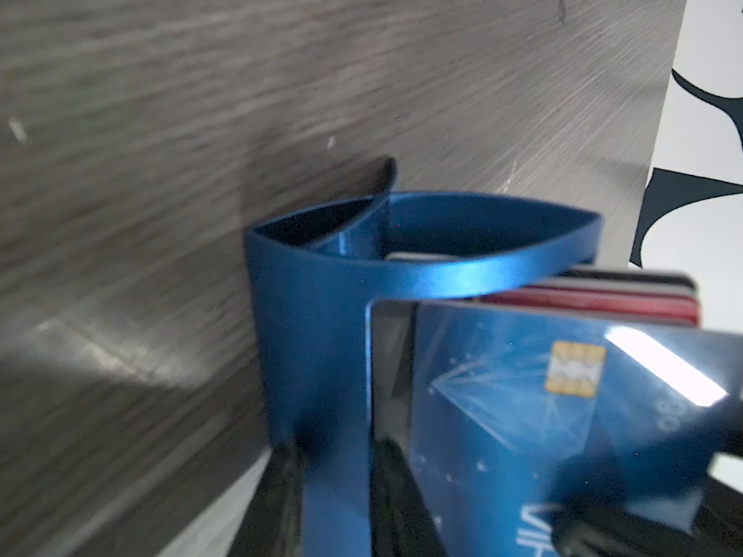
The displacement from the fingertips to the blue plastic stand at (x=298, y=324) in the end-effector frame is 0.1 inches left, 1.5 inches up and 0.0 inches back.
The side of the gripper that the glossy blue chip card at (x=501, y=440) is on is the right.
